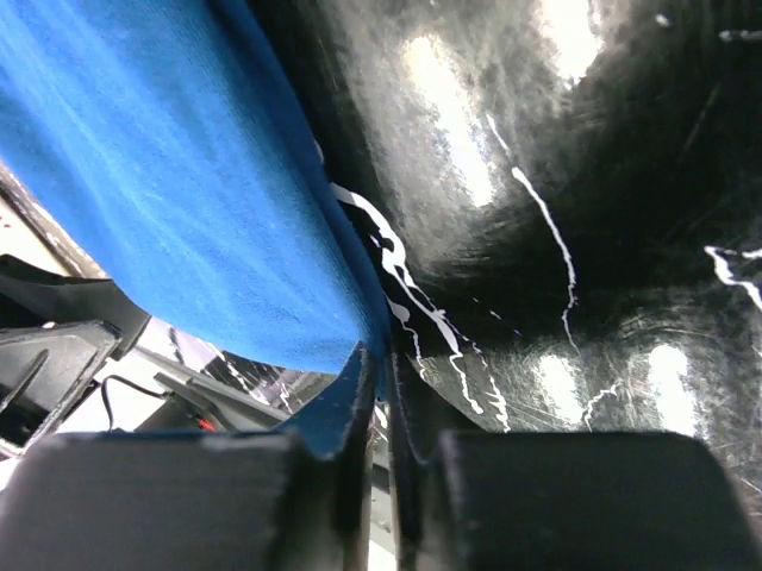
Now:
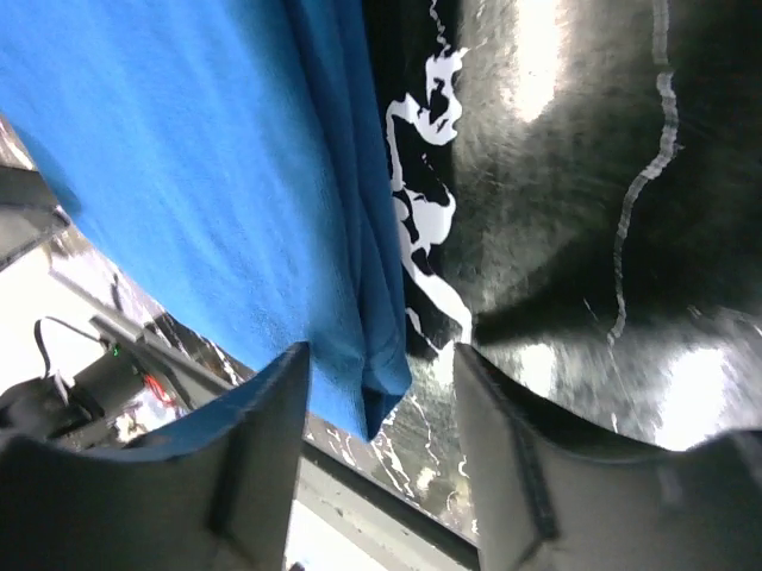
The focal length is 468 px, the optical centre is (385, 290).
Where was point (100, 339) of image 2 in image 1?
[163, 394]
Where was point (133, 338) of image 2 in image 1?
[184, 382]
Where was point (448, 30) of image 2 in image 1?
moved
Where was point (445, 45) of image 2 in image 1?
moved
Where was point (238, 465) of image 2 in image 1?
on the gripper
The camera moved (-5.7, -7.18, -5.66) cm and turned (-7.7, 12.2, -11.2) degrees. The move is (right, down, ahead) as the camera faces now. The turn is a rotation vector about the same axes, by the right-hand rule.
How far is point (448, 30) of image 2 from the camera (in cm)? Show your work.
In image 1: it moved, so can't triangulate
Depth by eye ≈ 9.5 cm
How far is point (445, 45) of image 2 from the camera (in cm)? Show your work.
In image 1: it moved, so can't triangulate
Depth by eye ≈ 9.8 cm
